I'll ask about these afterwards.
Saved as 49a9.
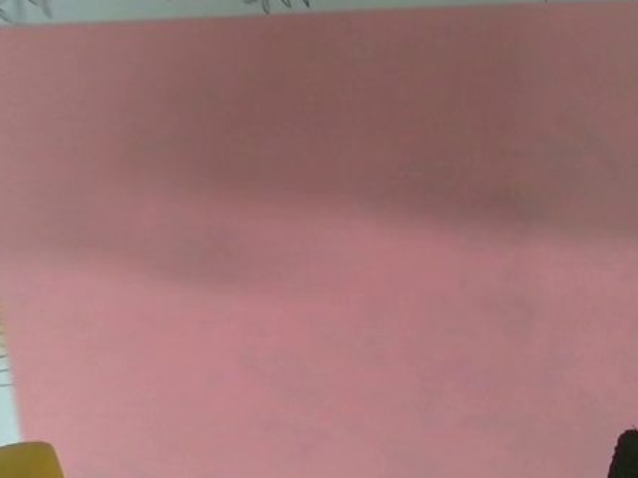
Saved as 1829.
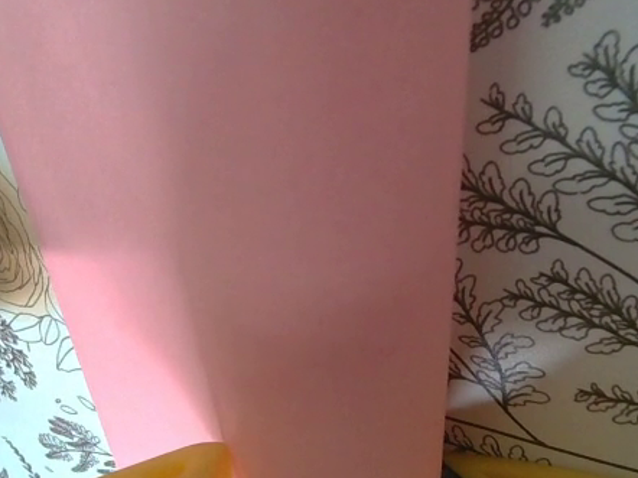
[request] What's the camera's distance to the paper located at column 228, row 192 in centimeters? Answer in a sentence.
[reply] Relative to the camera, the paper located at column 228, row 192 sits at a depth of 7.3 centimetres.
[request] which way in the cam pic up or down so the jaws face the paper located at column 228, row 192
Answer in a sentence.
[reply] Per the wrist feed, pointing the jaws at the paper located at column 228, row 192 needs a move up.
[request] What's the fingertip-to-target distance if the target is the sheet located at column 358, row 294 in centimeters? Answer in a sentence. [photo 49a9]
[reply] The sheet located at column 358, row 294 lies roughly 5.4 centimetres from the fingertips.
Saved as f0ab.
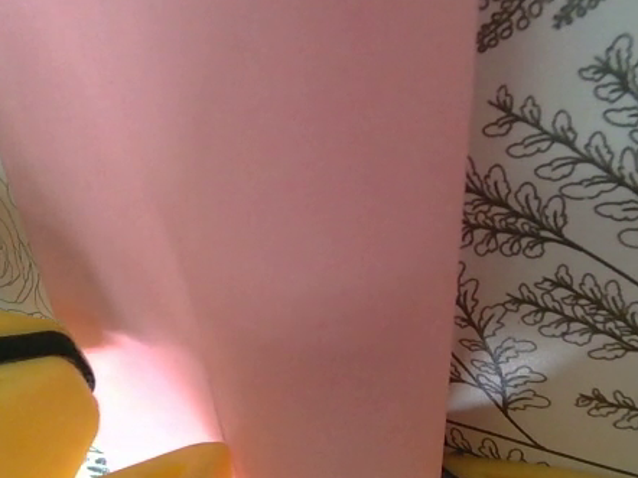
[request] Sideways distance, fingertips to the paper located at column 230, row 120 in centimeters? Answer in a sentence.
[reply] In the left-right direction, the paper located at column 230, row 120 is displaced from the claw by 1.4 centimetres left.
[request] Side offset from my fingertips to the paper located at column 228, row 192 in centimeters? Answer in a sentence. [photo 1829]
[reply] The lateral move that lines the hand up with the paper located at column 228, row 192 is 1.5 centimetres left.
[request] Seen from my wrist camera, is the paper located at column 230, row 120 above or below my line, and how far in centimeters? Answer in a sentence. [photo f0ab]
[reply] In end-effector coordinates, the vertical delta from the gripper's pointing axis to the paper located at column 230, row 120 is 5.7 centimetres up.
